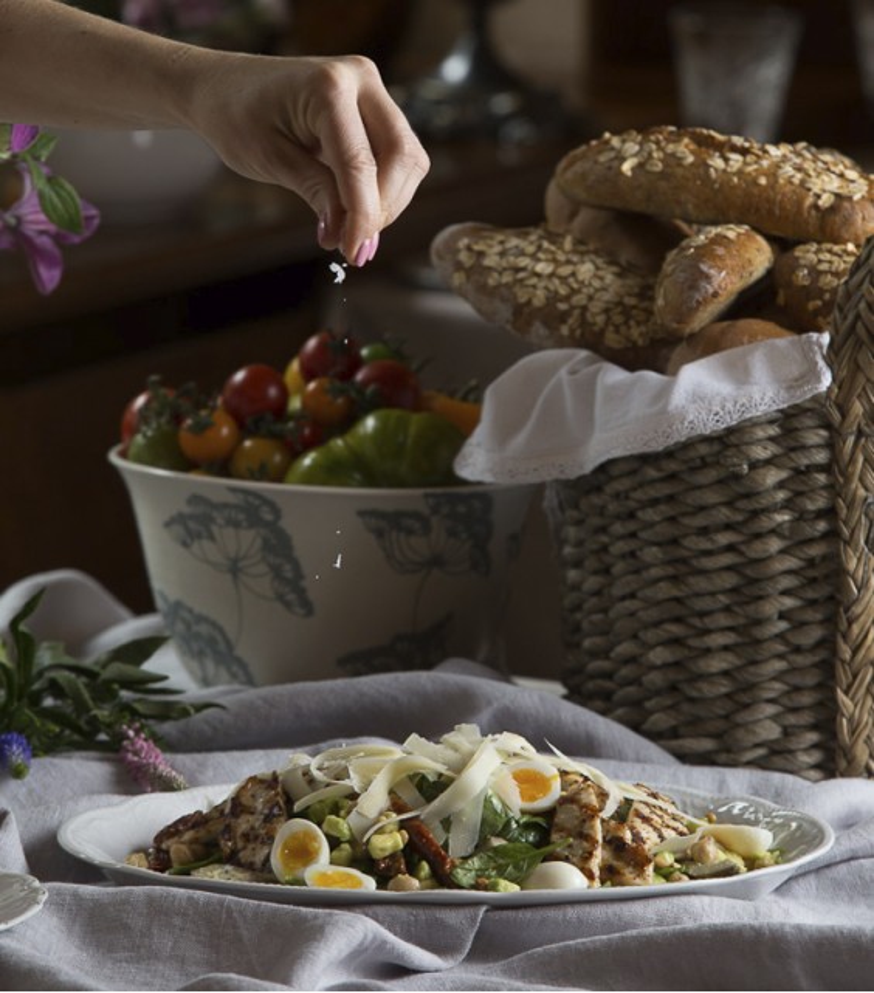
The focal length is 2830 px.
Query: Is the shaved parmesan cheese at (464,786) or the white ceramic bowl the nearer one?
Result: The shaved parmesan cheese.
Query: What is the depth value of the halved boiled egg at (338,877), in m? Roughly is fine.
Result: 1.4 m.
Query: What's the depth of the seeded bread roll at (546,287) in this frame, in m? Roughly is fine.
Result: 1.7 m.
Query: Tell me the distance from the viewpoint to the white lace cloth. Measure in m. Roughly is fine.
Result: 1.6 m.
Query: Is the spot at pixel (304,840) less than 2 m away from where the picture was taken? Answer yes or no.
Result: Yes.
Query: The white lace cloth at (626,406) and the seeded bread roll at (546,287): distance, in m? Roughly is fine.
Result: 0.1 m.
Query: is the spot at pixel (488,832) more distant from the lens than the spot at pixel (676,313)
Answer yes or no.
Result: No.
Query: How far is the spot at pixel (301,787) from where the picture was taken, in m? Roughly is fine.
Result: 1.4 m.
